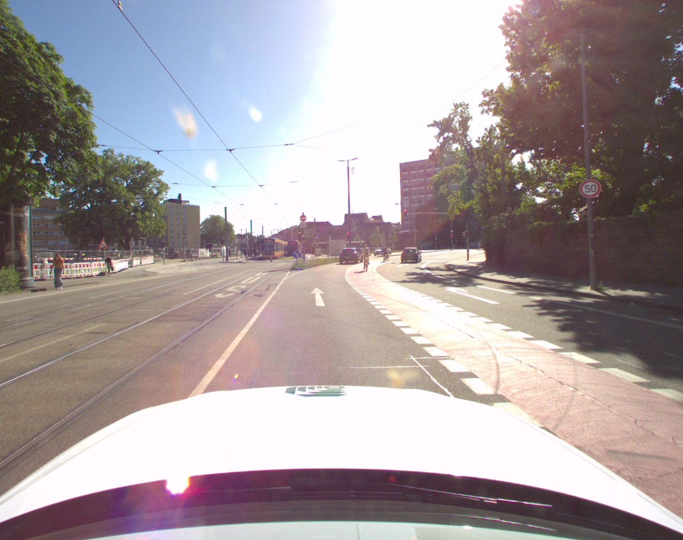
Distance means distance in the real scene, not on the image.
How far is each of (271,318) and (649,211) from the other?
1391 centimetres

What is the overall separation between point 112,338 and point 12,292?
42.3 feet

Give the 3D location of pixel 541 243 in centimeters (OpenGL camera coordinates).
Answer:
(983, 136, -1907)

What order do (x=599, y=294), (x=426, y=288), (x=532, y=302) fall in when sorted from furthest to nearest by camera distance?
(x=426, y=288) > (x=599, y=294) > (x=532, y=302)

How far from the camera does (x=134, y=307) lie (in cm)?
966

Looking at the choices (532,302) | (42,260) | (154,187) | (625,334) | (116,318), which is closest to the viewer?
(625,334)

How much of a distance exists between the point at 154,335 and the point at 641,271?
1585cm

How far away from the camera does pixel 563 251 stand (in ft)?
57.9

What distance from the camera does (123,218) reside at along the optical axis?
60935mm

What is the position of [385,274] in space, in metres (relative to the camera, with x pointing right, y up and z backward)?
(2.47, -0.25, -21.90)

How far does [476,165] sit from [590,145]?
20.9m

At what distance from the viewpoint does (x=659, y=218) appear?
1306 centimetres

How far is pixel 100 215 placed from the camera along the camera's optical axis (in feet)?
195

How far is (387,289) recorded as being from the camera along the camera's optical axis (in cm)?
1407

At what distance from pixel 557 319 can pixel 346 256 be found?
1077 inches

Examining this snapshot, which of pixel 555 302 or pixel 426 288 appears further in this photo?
pixel 426 288

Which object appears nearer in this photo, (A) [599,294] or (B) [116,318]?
(B) [116,318]

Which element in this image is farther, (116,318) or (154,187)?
(154,187)

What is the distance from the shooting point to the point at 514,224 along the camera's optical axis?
70.7 ft

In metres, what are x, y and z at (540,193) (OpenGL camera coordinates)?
(17.12, 6.67, -33.12)

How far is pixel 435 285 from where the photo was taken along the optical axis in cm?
1561

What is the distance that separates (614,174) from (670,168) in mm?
4766

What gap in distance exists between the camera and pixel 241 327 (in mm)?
7103
